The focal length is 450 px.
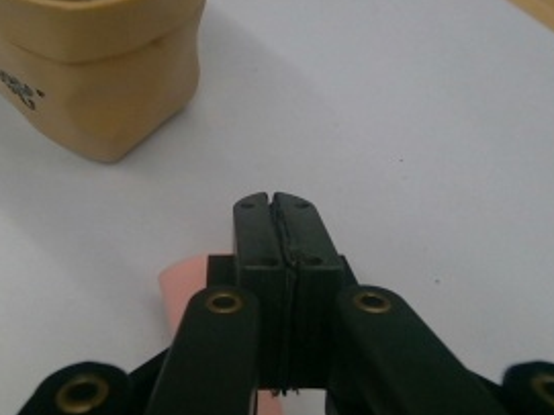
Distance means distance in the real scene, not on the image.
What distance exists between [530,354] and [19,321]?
180 mm

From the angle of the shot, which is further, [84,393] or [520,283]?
[520,283]

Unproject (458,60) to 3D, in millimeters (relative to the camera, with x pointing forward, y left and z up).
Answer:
(225, -88, 72)

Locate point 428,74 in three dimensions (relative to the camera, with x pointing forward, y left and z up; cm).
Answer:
(21.7, -7.1, 6.3)

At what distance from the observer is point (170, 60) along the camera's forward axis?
13.3 cm

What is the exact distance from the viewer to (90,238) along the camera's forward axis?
153mm

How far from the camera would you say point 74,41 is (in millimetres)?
105

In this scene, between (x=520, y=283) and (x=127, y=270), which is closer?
(x=127, y=270)

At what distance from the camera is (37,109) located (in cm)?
13.5

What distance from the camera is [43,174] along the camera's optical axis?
15.7 centimetres

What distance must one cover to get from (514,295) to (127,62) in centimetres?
16.3

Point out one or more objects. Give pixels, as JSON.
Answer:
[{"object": "pink handle", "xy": [195, 289]}]

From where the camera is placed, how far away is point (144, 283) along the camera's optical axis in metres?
0.151

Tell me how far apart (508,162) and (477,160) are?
1.5 cm

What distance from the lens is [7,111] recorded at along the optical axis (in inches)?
6.44

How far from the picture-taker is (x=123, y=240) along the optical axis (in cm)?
15.5

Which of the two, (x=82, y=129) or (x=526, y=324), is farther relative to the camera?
(x=526, y=324)

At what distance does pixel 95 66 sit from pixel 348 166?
10.8 cm
